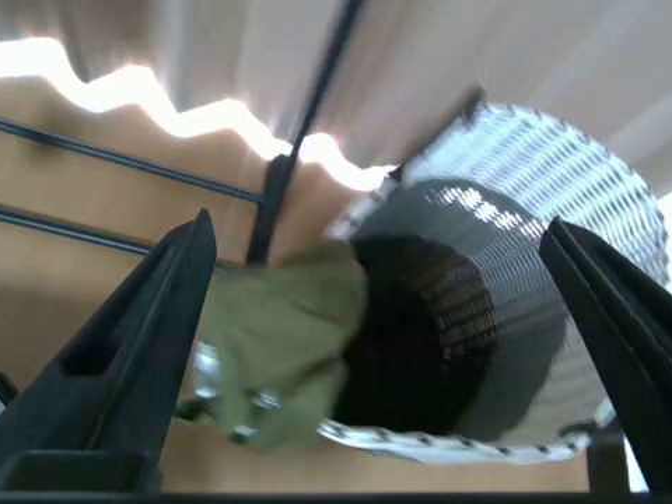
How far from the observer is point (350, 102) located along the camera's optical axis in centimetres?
87.7

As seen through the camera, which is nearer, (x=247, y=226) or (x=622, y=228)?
(x=622, y=228)

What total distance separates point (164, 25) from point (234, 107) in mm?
177

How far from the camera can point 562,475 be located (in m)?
0.89

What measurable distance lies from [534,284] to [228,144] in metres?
0.58

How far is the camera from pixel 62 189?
0.73 meters

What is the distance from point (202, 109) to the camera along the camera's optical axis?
84.3 centimetres

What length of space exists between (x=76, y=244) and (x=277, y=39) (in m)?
0.46

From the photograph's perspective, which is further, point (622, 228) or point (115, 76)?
point (115, 76)

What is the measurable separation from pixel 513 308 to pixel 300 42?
1.775 ft

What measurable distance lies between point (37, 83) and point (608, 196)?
2.927 feet

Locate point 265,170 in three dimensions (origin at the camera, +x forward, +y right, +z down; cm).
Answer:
(86.1, -13.2, -15.3)

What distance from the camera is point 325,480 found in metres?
0.73

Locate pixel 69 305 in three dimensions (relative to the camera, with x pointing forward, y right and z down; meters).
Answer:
(0.684, -0.397, 0.081)

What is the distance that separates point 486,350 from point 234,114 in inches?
24.14

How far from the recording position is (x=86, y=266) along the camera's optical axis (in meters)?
0.71

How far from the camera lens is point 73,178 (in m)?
0.74

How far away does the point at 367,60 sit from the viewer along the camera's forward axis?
785mm

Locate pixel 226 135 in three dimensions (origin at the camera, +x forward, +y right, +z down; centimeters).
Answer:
(85.3, -20.4, -21.7)

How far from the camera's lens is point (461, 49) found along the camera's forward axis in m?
0.75
